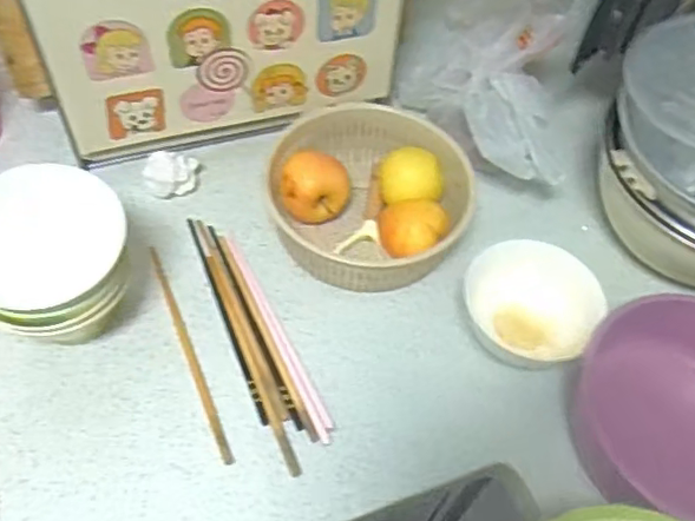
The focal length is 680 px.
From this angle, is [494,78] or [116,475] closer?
[116,475]

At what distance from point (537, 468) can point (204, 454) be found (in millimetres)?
287

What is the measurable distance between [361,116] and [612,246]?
0.996ft

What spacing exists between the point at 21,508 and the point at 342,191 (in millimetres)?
396

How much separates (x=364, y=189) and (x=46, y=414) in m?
0.382

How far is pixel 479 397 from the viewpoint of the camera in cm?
61.6

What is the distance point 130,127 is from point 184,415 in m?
0.299

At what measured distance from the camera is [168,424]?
0.587 metres

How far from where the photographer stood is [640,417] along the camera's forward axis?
0.625 meters

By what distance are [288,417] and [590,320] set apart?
28.8cm

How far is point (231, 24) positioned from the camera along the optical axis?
63.6cm

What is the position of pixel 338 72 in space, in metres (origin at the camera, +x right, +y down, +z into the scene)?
(-0.010, -0.202, 0.730)

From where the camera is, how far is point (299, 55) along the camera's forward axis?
2.278 feet

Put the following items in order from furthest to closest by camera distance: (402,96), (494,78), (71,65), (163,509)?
(402,96) → (494,78) → (71,65) → (163,509)

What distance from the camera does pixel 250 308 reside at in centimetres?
65.4

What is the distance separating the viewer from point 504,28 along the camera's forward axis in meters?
0.707

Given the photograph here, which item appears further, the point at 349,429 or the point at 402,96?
the point at 402,96

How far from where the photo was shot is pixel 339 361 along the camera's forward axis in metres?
0.632

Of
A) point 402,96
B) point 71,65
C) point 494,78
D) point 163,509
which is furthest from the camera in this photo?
point 402,96

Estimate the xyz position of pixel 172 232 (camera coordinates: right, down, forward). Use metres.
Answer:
(-0.179, -0.028, 0.697)

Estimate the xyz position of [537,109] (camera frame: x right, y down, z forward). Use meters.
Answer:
(0.188, -0.150, 0.669)

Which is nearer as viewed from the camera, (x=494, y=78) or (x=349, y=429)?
(x=349, y=429)

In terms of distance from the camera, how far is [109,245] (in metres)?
0.540
